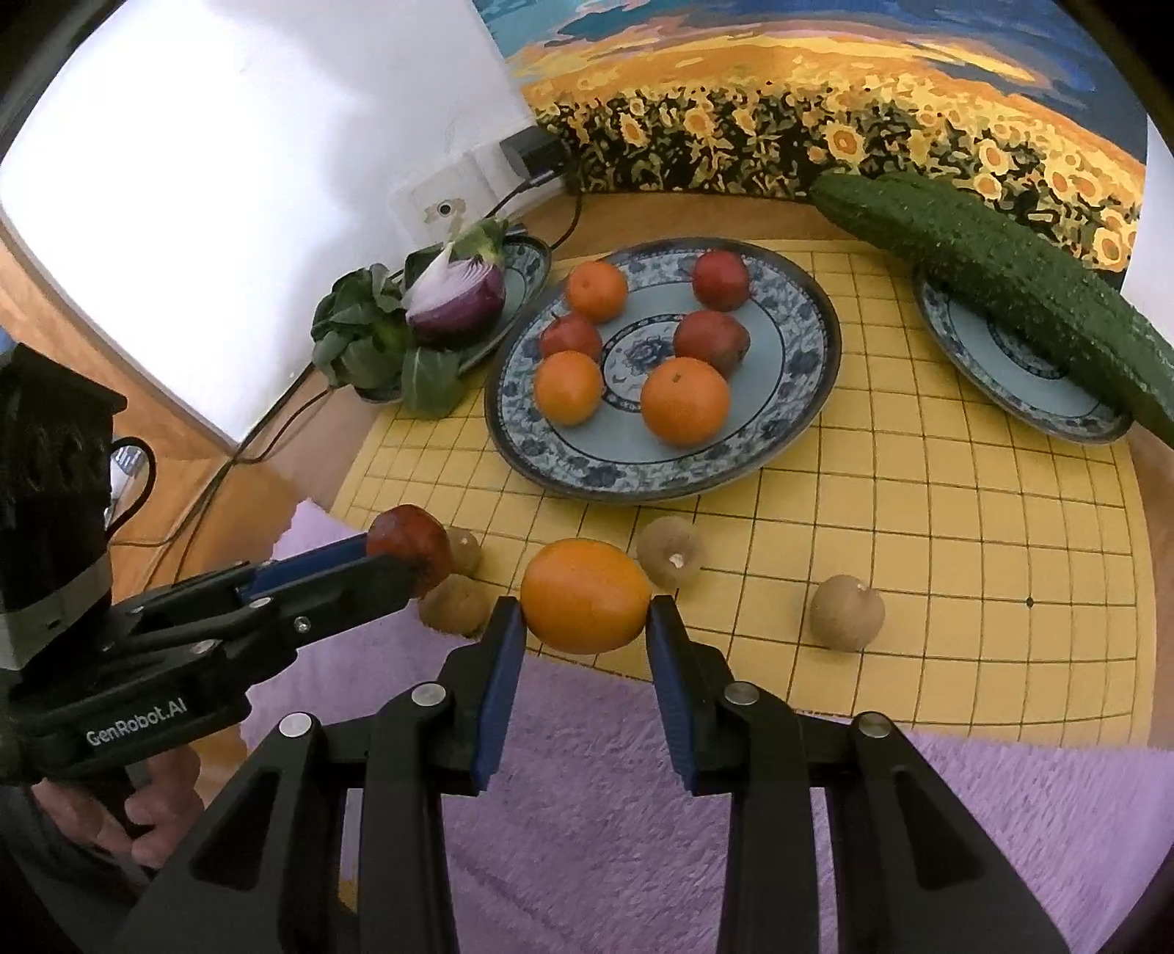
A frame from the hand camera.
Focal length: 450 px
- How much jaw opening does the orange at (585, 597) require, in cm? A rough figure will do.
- 3 centimeters.
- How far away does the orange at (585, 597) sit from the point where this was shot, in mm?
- 108 millimeters.
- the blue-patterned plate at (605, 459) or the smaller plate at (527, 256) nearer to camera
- The blue-patterned plate.
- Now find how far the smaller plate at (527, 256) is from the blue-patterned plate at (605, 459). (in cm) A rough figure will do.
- 21 centimeters.
